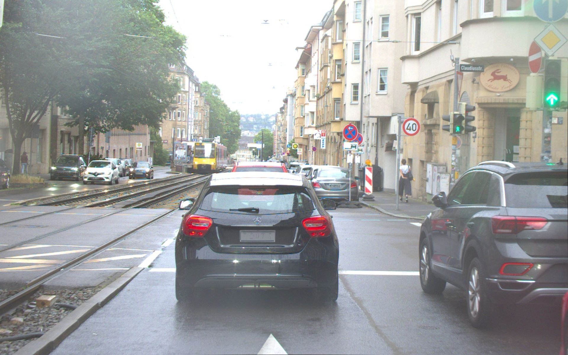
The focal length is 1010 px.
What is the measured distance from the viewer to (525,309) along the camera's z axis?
9.02 m

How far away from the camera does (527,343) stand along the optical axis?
871 centimetres

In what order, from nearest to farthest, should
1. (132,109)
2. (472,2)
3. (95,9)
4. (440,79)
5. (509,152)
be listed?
(509,152) < (472,2) < (440,79) < (95,9) < (132,109)

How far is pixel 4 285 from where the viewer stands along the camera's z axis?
11.8 m

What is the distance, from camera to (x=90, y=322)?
965 cm

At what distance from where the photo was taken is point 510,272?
881 centimetres

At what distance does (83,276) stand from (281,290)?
11.5 ft

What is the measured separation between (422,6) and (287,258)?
3425cm

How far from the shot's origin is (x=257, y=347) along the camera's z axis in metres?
8.39

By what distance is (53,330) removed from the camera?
941 cm

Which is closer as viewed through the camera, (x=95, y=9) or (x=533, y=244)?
(x=533, y=244)

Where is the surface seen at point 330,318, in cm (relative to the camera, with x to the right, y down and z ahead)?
(48, 143, 1010)

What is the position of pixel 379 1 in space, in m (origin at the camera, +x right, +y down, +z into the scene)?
(5.20, -9.18, 54.43)

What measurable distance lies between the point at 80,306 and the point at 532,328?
490cm

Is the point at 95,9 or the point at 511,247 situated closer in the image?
the point at 511,247

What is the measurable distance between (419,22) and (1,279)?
33529 mm

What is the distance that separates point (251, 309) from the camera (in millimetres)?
10355

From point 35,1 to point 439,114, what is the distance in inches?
847

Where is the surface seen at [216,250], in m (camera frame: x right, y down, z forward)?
(-0.67, 0.77, 10.27)

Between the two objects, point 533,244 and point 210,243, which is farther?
point 210,243

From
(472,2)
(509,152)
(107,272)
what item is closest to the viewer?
(107,272)

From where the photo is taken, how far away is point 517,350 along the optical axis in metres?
8.49

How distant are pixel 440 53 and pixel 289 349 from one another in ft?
106
